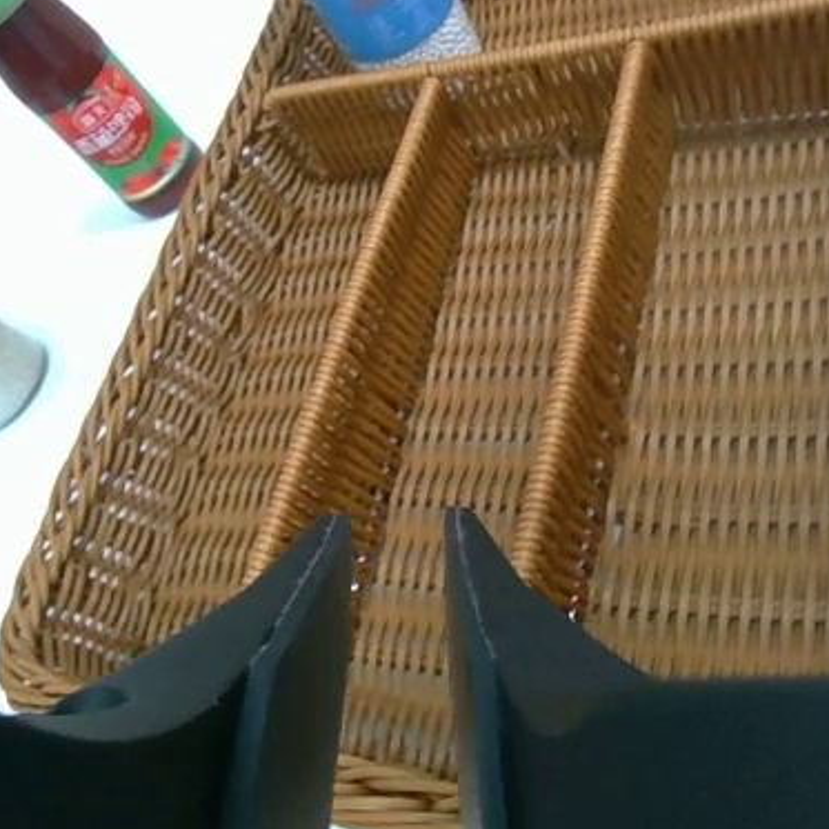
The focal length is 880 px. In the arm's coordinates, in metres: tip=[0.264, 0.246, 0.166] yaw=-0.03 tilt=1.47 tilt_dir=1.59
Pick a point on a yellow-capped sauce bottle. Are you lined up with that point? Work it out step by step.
Yellow-capped sauce bottle: pixel (54, 63)
Going straight down, the gripper lands at: (617, 720)
Offset right in the picture ≈ -0.201 m
Offset up in the picture ≈ 0.304 m
Picture right, in the arm's axes = (cos(yaw), sin(yaw)) = (cos(-0.03), sin(-0.03)) = (1.000, -0.030)
Picture up, in the arm's axes = (-sin(yaw), cos(yaw)) = (0.030, 1.000)
Move = offset right × picture right + offset up × picture up = -0.201 × (1.000, -0.030) + 0.304 × (0.030, 1.000) = (-0.192, 0.310) m
New position = tip + move = (0.264, 0.246) + (-0.192, 0.310) = (0.072, 0.556) m
Distance to move = √((-0.192)² + 0.310²) = 0.365 m
Lined up (within 0.02 m)? 0.365 ≥ 0.02, so no
